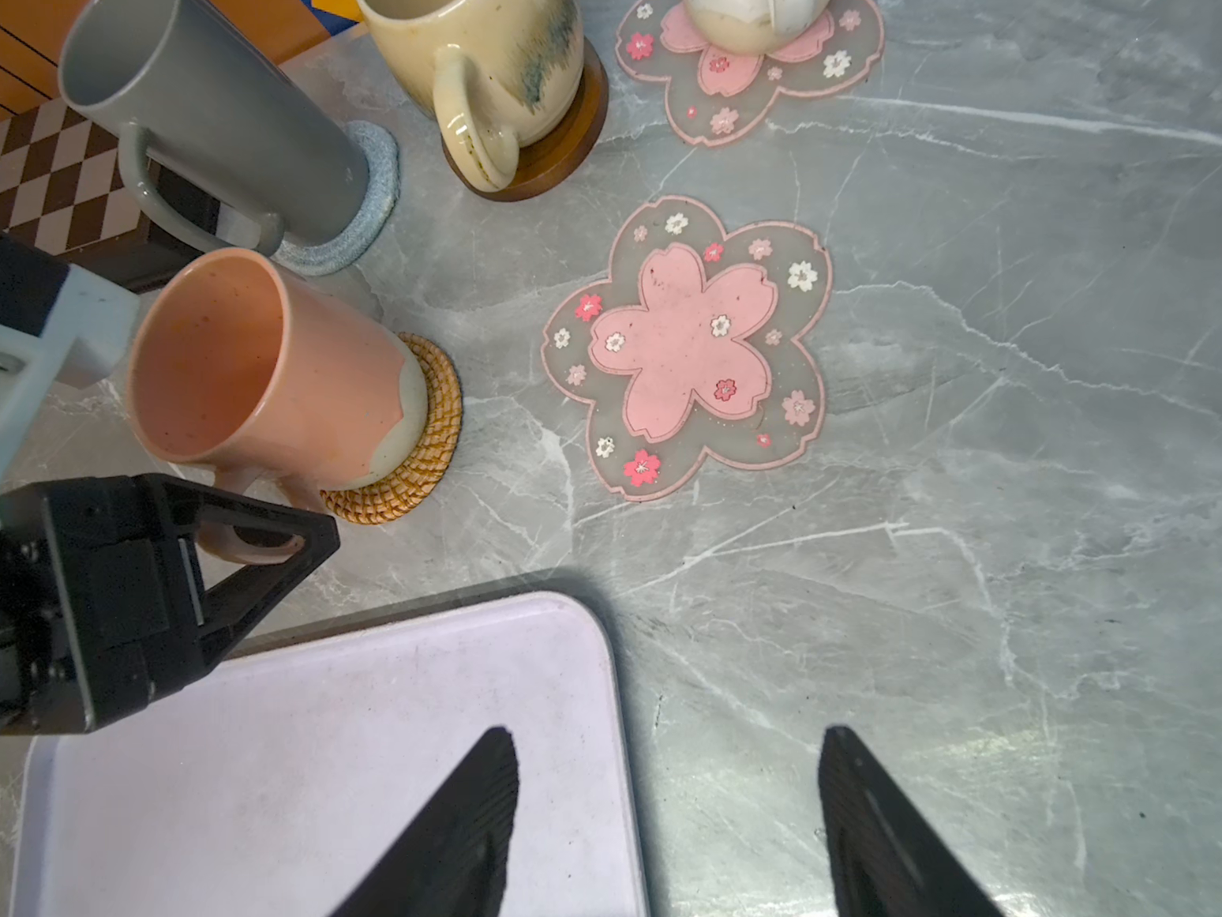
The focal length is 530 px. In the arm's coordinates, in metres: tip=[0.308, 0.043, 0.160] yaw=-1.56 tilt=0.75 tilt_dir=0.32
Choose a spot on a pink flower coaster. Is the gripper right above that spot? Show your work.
Pink flower coaster: at (671, 344)
Spot straight below the gripper: (764, 662)
Error right in the picture ≈ -0.041 m
Error up in the picture ≈ 0.143 m
Picture right, in the arm's axes = (cos(yaw), sin(yaw)) = (cos(-1.56), sin(-1.56)) = (0.011, -1.000)
Picture up, in the arm's axes = (-sin(yaw), cos(yaw)) = (1.000, 0.011)
Move = error right × picture right + error up × picture up = -0.041 × (0.011, -1.000) + 0.143 × (1.000, 0.011) = (0.143, 0.043) m
New position = tip + move = (0.308, 0.043) + (0.143, 0.043) = (0.451, 0.086) m
Distance to move = √(0.143² + 0.043²) = 0.149 m
Lined up (within 0.02 m)? 0.149 ≥ 0.02, so no
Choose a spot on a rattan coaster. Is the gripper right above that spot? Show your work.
Rattan coaster: at (376, 502)
Spot straight below the gripper: (764, 662)
Error right in the picture ≈ -0.212 m
Error up in the picture ≈ 0.072 m
Picture right, in the arm's axes = (cos(yaw), sin(yaw)) = (cos(-1.56), sin(-1.56)) = (0.011, -1.000)
Picture up, in the arm's axes = (-sin(yaw), cos(yaw)) = (1.000, 0.011)
Move = error right × picture right + error up × picture up = -0.212 × (0.011, -1.000) + 0.072 × (1.000, 0.011) = (0.070, 0.213) m
New position = tip + move = (0.308, 0.043) + (0.070, 0.213) = (0.378, 0.256) m
Distance to move = √(0.070² + 0.213²) = 0.224 m
Lined up (within 0.02 m)? 0.224 ≥ 0.02, so no
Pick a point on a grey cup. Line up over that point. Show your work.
Grey cup: at (160, 72)
Spot straight below the gripper: (764, 662)
Error right in the picture ≈ -0.254 m
Error up in the picture ≈ 0.244 m
Picture right, in the arm's axes = (cos(yaw), sin(yaw)) = (cos(-1.56), sin(-1.56)) = (0.011, -1.000)
Picture up, in the arm's axes = (-sin(yaw), cos(yaw)) = (1.000, 0.011)
Move = error right × picture right + error up × picture up = -0.254 × (0.011, -1.000) + 0.244 × (1.000, 0.011) = (0.241, 0.257) m
New position = tip + move = (0.308, 0.043) + (0.241, 0.257) = (0.549, 0.300) m
Distance to move = √(0.241² + 0.257²) = 0.352 m
Already lined up (within 0.02 m)? 0.352 ≥ 0.02, so no
